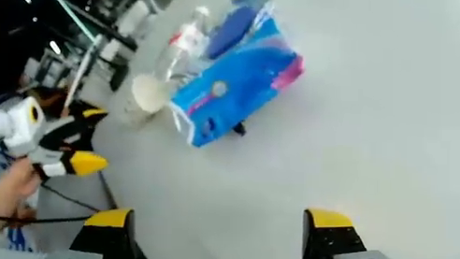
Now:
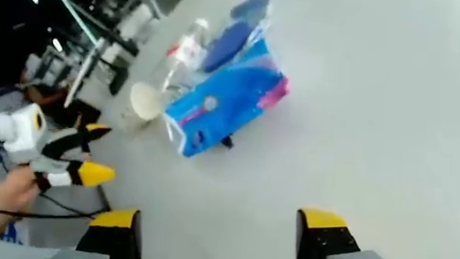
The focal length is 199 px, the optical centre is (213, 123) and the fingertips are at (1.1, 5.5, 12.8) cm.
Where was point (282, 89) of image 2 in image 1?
[297, 69]
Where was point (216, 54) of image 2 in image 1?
[221, 39]
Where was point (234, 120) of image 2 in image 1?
[246, 104]
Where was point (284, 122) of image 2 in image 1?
[298, 104]
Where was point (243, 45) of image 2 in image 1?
[249, 28]
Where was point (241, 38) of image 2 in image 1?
[246, 22]
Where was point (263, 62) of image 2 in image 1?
[272, 42]
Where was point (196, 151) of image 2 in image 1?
[207, 141]
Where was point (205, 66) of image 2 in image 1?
[209, 53]
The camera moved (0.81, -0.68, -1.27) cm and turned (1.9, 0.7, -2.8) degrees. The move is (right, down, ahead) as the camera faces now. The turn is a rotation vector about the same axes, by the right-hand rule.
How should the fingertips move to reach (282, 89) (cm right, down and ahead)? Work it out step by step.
In image 1: (297, 69)
Lens distortion: too large to triangulate
Depth by eye ~ 16.0 cm
Right of the camera ~ 5.8 cm
Down from the camera ~ -2.8 cm
From the fingertips = (right, down, depth) - fingertips = (5.8, -2.8, 16.0) - (1.1, 5.5, 12.8) = (4.7, -8.3, 3.2) cm
Between the fingers? no
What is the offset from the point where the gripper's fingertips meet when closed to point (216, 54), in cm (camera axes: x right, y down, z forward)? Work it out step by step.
In image 1: (221, 39)
Lens distortion: small
Without the rotation = (221, 39) rotated by (-1.9, -0.7, 2.8) degrees = (222, 47)
Parallax in y = 47 - 54 = -7 px, too small to triangulate
Depth by eye ~ 28.9 cm
Right of the camera ~ 0.4 cm
Down from the camera ~ -10.4 cm
From the fingertips = (right, down, depth) - fingertips = (0.4, -10.4, 28.9) - (1.1, 5.5, 12.8) = (-0.7, -15.9, 16.1) cm
Between the fingers? no
